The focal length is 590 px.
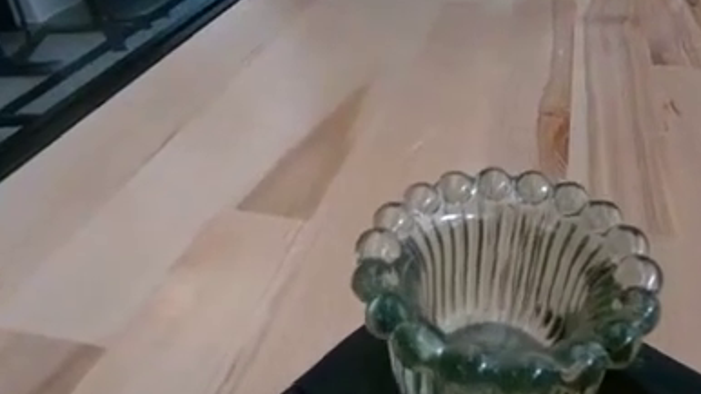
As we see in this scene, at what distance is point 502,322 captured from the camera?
3.93 inches

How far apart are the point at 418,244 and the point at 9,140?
0.257m

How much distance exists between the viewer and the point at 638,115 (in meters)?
0.275

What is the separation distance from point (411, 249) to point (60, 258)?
0.576 feet

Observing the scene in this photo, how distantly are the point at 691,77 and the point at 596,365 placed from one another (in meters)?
0.298

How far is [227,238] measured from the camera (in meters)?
0.224

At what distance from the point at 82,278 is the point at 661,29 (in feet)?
1.160

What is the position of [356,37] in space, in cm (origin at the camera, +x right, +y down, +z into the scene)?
(0.6, -9.8, 37.0)

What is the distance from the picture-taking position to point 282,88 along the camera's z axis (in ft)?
1.047

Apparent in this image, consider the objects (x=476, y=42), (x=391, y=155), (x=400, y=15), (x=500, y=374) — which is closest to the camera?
(x=500, y=374)

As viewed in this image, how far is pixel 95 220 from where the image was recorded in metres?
0.239

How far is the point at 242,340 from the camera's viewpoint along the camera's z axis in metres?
0.184

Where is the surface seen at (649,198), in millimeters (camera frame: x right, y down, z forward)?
(121, 0, 223)

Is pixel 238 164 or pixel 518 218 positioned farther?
pixel 238 164

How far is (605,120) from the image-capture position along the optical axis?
10.78 inches

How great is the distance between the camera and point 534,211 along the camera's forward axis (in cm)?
9.0

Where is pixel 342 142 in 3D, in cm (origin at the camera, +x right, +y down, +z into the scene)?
(-0.3, -2.5, 27.2)

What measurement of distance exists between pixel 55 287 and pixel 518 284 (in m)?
0.172

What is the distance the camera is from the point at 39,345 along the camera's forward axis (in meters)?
0.190

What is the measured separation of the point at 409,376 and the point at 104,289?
15.9 cm

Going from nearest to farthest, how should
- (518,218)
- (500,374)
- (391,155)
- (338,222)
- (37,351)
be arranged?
(500,374) < (518,218) < (37,351) < (338,222) < (391,155)

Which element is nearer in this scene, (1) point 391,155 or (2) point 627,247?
(2) point 627,247

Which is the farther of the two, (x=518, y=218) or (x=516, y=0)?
(x=516, y=0)
